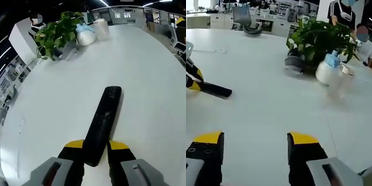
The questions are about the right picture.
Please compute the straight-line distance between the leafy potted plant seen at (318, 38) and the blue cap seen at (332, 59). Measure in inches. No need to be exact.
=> 4 in
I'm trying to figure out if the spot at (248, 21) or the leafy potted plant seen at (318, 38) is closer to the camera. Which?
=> the leafy potted plant seen at (318, 38)
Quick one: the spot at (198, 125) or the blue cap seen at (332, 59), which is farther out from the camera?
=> the blue cap seen at (332, 59)
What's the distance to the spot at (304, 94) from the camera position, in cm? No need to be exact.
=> 46 cm
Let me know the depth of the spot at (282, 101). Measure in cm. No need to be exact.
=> 40 cm
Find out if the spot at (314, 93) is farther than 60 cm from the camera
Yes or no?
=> no
